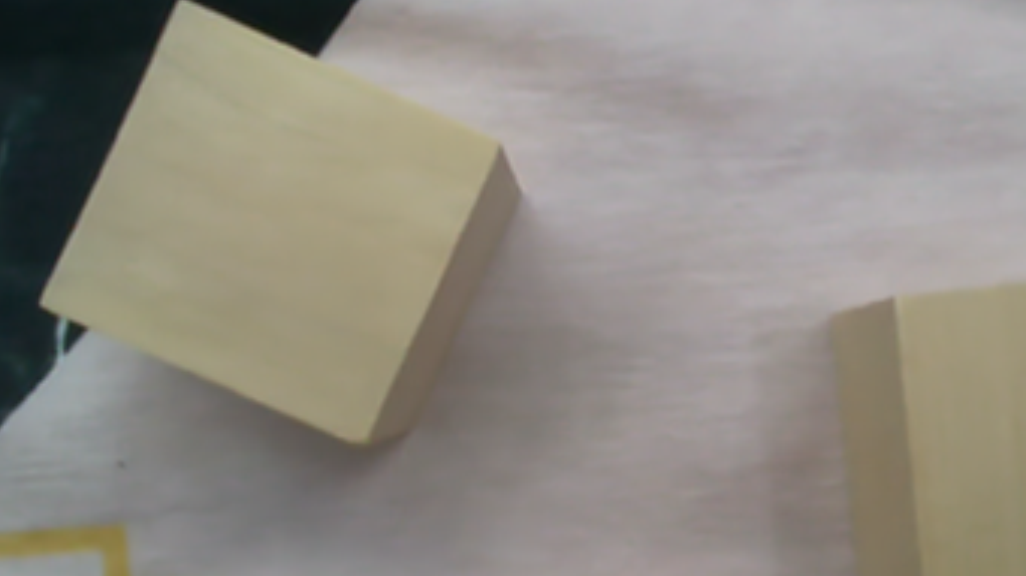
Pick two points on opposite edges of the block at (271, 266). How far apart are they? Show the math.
Physical size ≈ 5.7 cm
Opposite edges: (220, 381), (357, 79)
Apparent size = √((357 - 220)² + (381 - 79)²) = 332 px
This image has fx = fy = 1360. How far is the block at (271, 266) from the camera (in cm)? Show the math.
Distance from the camera = focal length · physical size / apparent size = 1360 · 5.7 / 332 = 23.3 cm
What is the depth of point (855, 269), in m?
0.29
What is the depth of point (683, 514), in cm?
29.4
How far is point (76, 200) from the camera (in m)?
0.29
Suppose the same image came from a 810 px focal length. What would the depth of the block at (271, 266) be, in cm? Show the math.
Distance from the camera = focal length · physical size / apparent size = 810 · 5.7 / 332 = 13.9 cm
